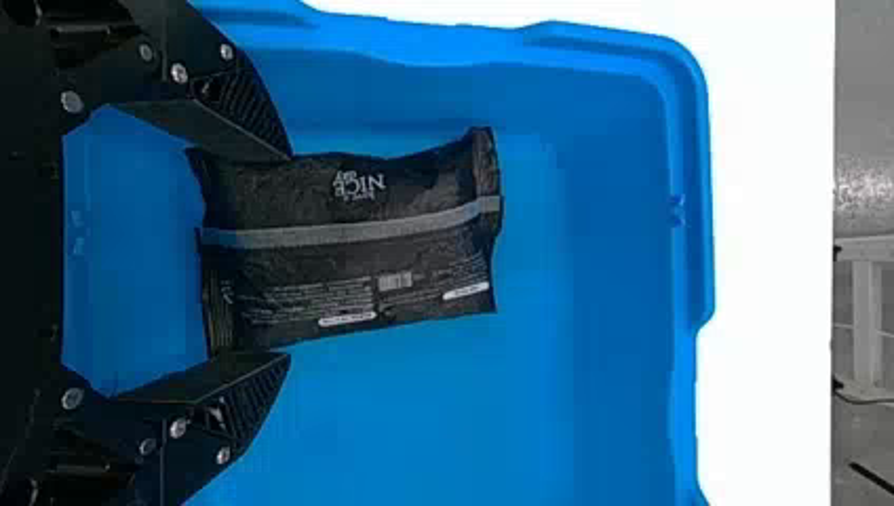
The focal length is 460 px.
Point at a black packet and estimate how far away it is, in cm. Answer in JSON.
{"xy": [353, 254], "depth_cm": 20.0}
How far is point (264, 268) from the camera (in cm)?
19.1
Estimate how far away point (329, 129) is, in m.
0.21
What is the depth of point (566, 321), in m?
0.26
